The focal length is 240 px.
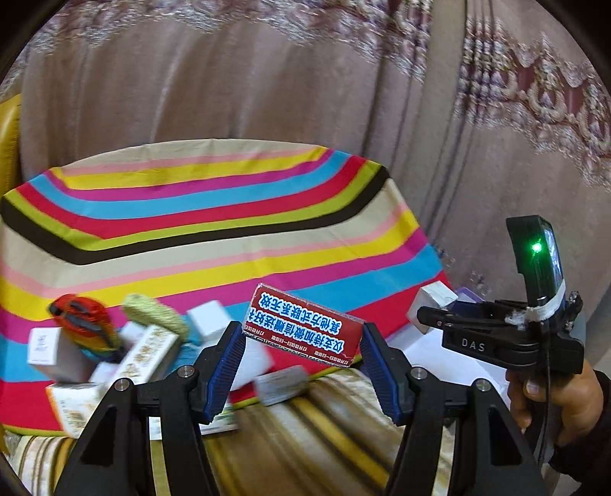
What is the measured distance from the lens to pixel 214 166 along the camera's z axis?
0.581 metres

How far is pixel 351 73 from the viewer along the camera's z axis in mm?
532

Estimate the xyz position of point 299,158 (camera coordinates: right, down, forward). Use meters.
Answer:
(-0.007, -0.321, 0.679)

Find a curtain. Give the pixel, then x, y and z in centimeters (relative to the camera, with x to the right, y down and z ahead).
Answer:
[267, 76], at (-9.6, -51.4, 49.6)

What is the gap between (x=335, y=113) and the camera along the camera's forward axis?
0.628m

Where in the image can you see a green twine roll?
(152,313)

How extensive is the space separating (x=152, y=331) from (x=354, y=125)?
2.394ft

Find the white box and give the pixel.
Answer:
(422, 299)

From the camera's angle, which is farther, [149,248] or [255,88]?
[255,88]

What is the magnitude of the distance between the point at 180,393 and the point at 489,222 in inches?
44.93

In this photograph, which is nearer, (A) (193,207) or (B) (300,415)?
(B) (300,415)

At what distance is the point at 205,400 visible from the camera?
0.063 m

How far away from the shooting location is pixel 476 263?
0.876 metres

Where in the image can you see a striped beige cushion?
(305,438)

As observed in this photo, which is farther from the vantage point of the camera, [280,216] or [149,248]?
[280,216]

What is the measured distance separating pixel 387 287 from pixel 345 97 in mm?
585

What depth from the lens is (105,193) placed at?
41.3cm

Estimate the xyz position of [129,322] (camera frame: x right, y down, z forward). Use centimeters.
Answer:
(-18.4, 6.5, 19.5)

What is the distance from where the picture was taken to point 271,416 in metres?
0.164

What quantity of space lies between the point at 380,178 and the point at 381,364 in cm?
53.7

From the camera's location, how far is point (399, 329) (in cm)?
32.3

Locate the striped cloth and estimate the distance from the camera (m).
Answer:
[214, 213], 0.505 m
